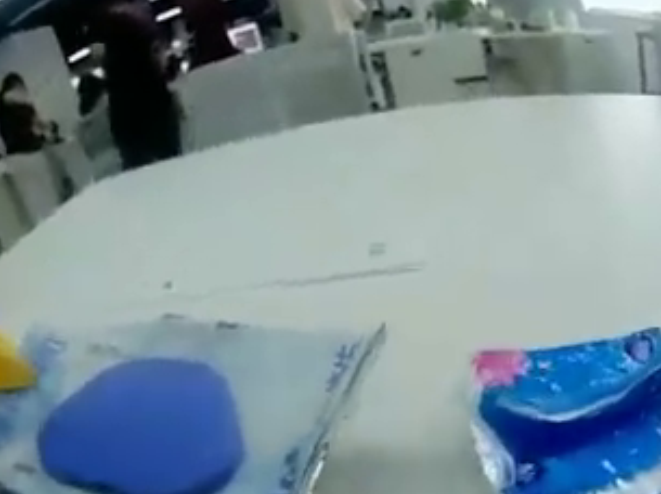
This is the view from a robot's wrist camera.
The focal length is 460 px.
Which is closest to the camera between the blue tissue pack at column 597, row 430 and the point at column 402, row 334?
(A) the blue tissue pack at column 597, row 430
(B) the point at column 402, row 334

A

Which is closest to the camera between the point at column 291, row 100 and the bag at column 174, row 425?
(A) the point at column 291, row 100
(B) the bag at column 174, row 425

B

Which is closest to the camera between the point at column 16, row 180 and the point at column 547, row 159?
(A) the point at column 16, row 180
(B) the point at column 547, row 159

B

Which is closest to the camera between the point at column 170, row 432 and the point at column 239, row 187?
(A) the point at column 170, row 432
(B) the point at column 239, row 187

A

